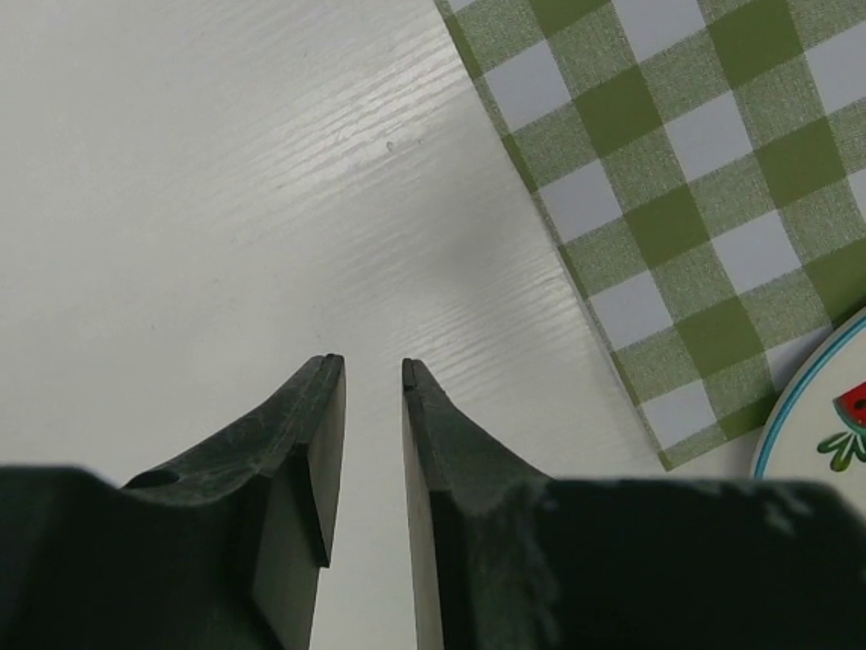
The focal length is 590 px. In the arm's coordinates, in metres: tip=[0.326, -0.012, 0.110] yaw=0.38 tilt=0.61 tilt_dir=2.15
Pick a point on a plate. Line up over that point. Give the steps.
Plate: pixel (813, 439)
Going straight down, the gripper lands at: (414, 271)
Gap right in the image ~ 0.163 m
Gap up in the image ~ -0.062 m
Image right, in the arm's axes = (cos(yaw), sin(yaw)) = (cos(0.38), sin(0.38)) = (0.929, 0.371)
Image up, in the arm's axes = (-sin(yaw), cos(yaw)) = (-0.371, 0.929)
Move = gap right * image right + gap up * image up = 0.163 * (0.929, 0.371) + (-0.062) * (-0.371, 0.929) = (0.174, 0.003) m
Target = tip + move = (0.326, -0.012) + (0.174, 0.003) = (0.500, -0.009) m
Length of the move = sqrt(0.174**2 + 0.003**2) = 0.174 m
Lined up to begin with (within 0.02 m)? 0.174 >= 0.02, so no
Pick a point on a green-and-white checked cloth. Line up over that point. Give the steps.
Green-and-white checked cloth: pixel (670, 80)
Going straight down, the gripper lands at: (414, 271)
Gap right in the image ~ 0.091 m
Gap up in the image ~ 0.074 m
Image right, in the arm's axes = (cos(yaw), sin(yaw)) = (cos(0.38), sin(0.38)) = (0.929, 0.371)
Image up, in the arm's axes = (-sin(yaw), cos(yaw)) = (-0.371, 0.929)
Move = gap right * image right + gap up * image up = 0.091 * (0.929, 0.371) + 0.074 * (-0.371, 0.929) = (0.057, 0.103) m
Target = tip + move = (0.326, -0.012) + (0.057, 0.103) = (0.383, 0.091) m
Length of the move = sqrt(0.057**2 + 0.103**2) = 0.118 m
Lined up to begin with (within 0.02 m)? 0.118 >= 0.02, so no
